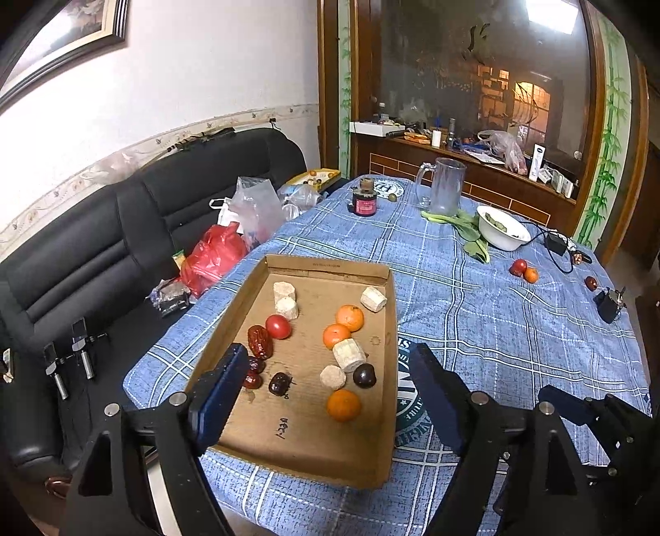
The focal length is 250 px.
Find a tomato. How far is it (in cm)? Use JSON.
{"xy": [278, 327], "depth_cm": 29.7}
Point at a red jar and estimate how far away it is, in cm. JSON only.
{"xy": [365, 202], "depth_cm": 56.1}
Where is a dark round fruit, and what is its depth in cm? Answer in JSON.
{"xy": [365, 375], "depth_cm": 25.3}
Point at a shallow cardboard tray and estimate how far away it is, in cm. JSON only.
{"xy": [288, 437], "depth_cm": 21.3}
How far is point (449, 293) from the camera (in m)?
0.382
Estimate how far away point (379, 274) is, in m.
0.381
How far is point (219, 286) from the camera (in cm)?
38.7
